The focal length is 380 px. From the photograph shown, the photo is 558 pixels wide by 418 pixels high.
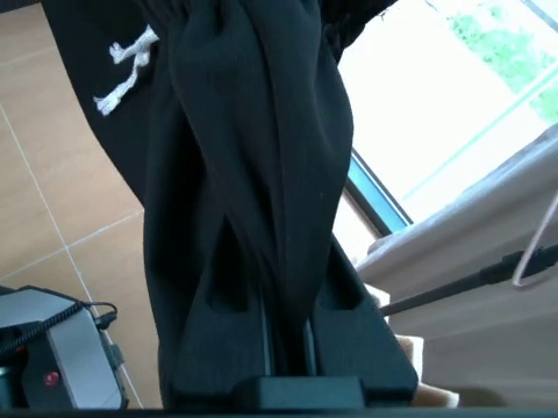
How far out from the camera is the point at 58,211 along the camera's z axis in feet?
3.747

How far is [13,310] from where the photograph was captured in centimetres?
78.1

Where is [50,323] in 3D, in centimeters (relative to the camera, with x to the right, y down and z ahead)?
(-51.4, 25.8, 78.4)

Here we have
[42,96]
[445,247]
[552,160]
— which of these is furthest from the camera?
[42,96]

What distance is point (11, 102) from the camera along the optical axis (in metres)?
1.249

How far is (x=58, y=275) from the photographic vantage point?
1.067m

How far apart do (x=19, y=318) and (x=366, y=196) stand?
1122mm

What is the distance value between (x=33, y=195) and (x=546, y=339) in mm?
1412

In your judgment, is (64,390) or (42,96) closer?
(64,390)

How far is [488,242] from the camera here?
80.2cm

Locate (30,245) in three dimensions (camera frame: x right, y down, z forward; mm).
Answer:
(-772, 114, 1077)

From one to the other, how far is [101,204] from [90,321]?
0.489 m

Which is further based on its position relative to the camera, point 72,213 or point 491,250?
point 72,213

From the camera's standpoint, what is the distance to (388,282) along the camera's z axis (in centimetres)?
117.5

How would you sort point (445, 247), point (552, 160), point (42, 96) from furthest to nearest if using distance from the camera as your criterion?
point (42, 96), point (445, 247), point (552, 160)

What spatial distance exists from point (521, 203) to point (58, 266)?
117.7 cm

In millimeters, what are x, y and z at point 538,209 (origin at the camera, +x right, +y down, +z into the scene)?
(440, 1, 682)

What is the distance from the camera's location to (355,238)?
4.469 feet

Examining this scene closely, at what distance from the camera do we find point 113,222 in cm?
118.8

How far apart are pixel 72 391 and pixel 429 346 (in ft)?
3.242

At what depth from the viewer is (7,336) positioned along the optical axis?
763 mm

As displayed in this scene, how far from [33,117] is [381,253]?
127.7 centimetres
